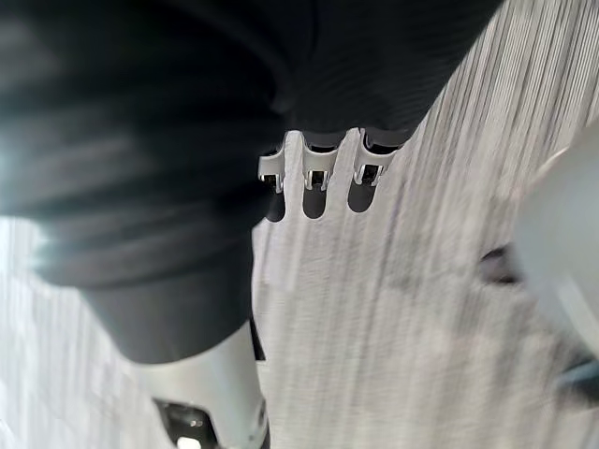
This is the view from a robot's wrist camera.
What depth does the camera see the spot at pixel (343, 124) at, in mm? Number only. -> 85
Which of these two is further from the camera: the spot at pixel (416, 350), the spot at pixel (275, 131)? -> spot at pixel (416, 350)
Estimate depth: the spot at pixel (180, 381). Answer in mm. Number only. -> 61
Does the spot at pixel (264, 254) lie farther from the camera than the spot at pixel (244, 213)? -> yes
Camera-to-spot at pixel (418, 109) range, in mm? Number only. -> 87
Checking: how far is the spot at pixel (343, 124) from the spot at pixel (244, 213), in mm? Number only. -> 45
